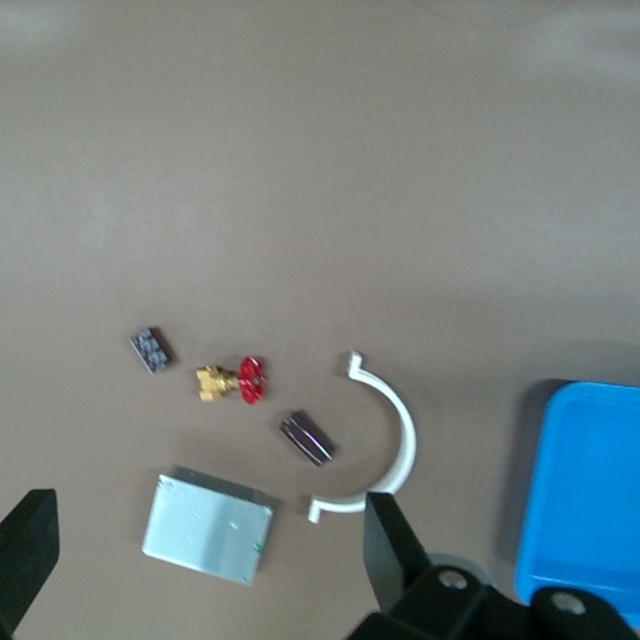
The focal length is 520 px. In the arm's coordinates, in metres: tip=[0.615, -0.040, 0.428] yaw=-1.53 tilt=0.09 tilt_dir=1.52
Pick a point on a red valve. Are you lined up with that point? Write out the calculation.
Red valve: at (235, 382)
Where the gripper would land: (268, 346)
Gap right in the image ≈ -0.037 m
Gap up in the image ≈ -0.038 m
Image right, in the arm's axes = (cos(yaw), sin(yaw)) = (cos(-1.53), sin(-1.53)) = (0.041, -0.999)
Image up, in the arm's axes = (-sin(yaw), cos(yaw)) = (0.999, 0.041)
Move = gap right * image right + gap up * image up = -0.037 * (0.041, -0.999) + (-0.038) * (0.999, 0.041) = (-0.039, 0.035) m
Target = tip + move = (0.615, -0.040) + (-0.039, 0.035) = (0.576, -0.005) m
Length of the move = sqrt((-0.039)^2 + 0.035^2) = 0.052 m
Lined up (within 0.02 m)? 0.052 >= 0.02, so no
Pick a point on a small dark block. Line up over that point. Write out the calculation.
Small dark block: at (152, 347)
Where the gripper would land: (268, 346)
Gap right in the image ≈ -0.128 m
Gap up in the image ≈ 0.003 m
Image right, in the arm's axes = (cos(yaw), sin(yaw)) = (cos(-1.53), sin(-1.53)) = (0.041, -0.999)
Image up, in the arm's axes = (-sin(yaw), cos(yaw)) = (0.999, 0.041)
Move = gap right * image right + gap up * image up = -0.128 * (0.041, -0.999) + 0.003 * (0.999, 0.041) = (-0.002, 0.128) m
Target = tip + move = (0.615, -0.040) + (-0.002, 0.128) = (0.613, 0.088) m
Length of the move = sqrt((-0.002)^2 + 0.128^2) = 0.128 m
Lined up already (within 0.02 m)? 0.128 >= 0.02, so no
